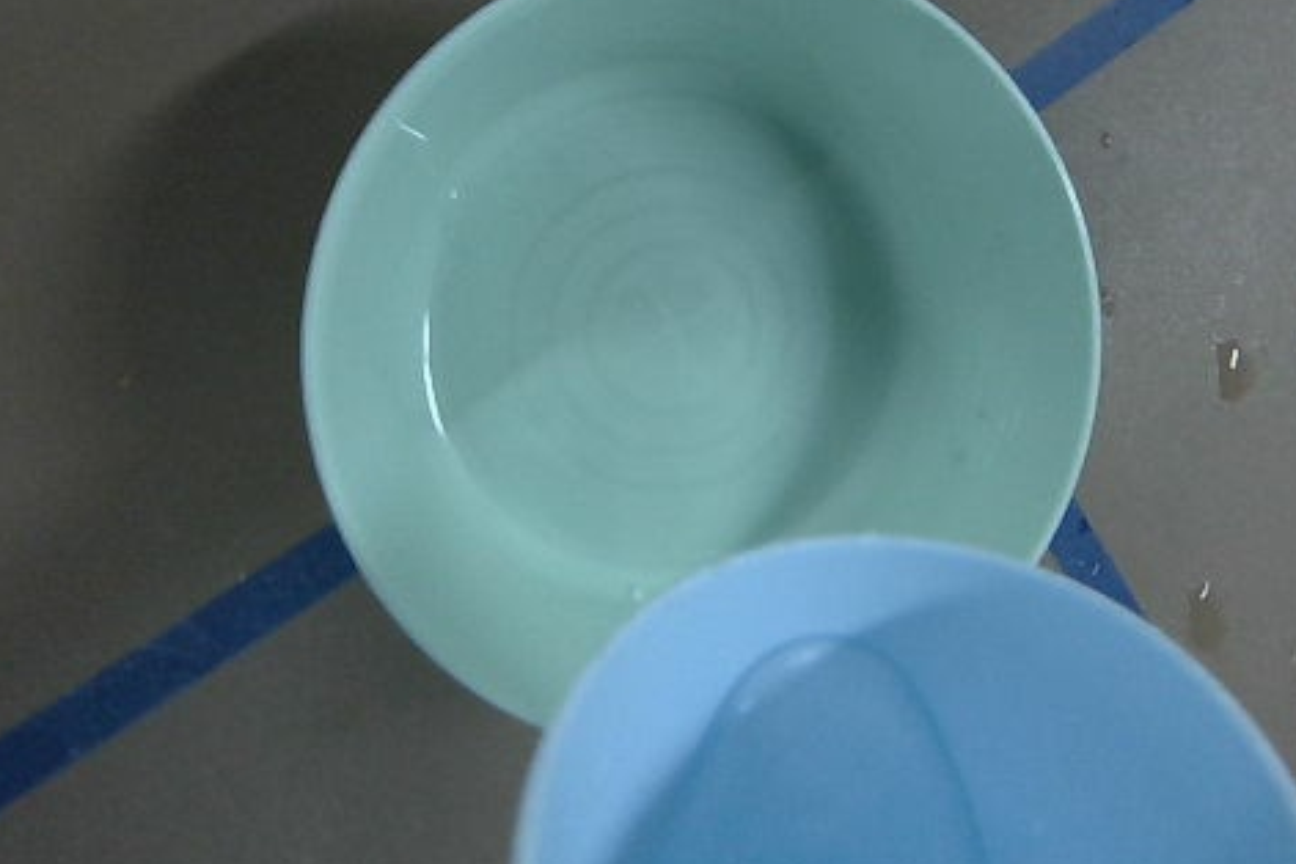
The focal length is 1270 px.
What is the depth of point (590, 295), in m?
0.22
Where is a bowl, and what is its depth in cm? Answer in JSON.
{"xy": [703, 262], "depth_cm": 22.3}
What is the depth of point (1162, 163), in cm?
25.4
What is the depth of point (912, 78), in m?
0.20
